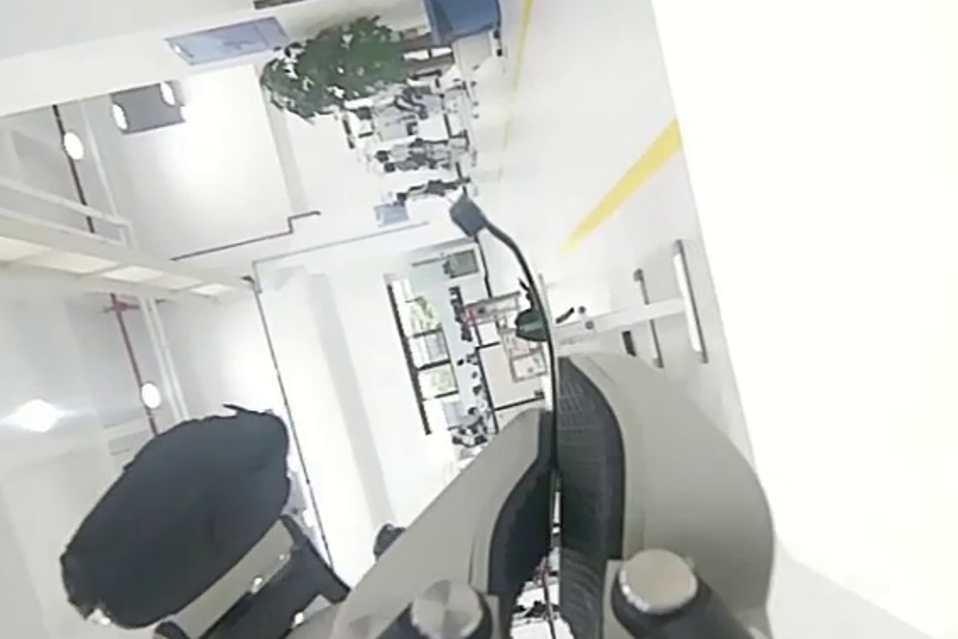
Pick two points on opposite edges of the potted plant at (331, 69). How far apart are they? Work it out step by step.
Real size ≈ 104.6 cm
Endpoints: (268, 96), (403, 39)
Size in pixels = √((403 − 268)² + (96 − 39)²) = 147 px
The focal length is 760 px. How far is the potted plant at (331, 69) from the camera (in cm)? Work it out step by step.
Distance from the camera = focal length × real size / size in pixels = 760 × 104.6 / 147 = 540.8 cm
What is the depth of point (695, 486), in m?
0.10
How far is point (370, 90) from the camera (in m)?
5.33
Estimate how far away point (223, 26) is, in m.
4.47
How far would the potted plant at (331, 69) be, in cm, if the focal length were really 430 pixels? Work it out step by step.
Distance from the camera = focal length × real size / size in pixels = 430 × 104.6 / 147 = 306.0 cm
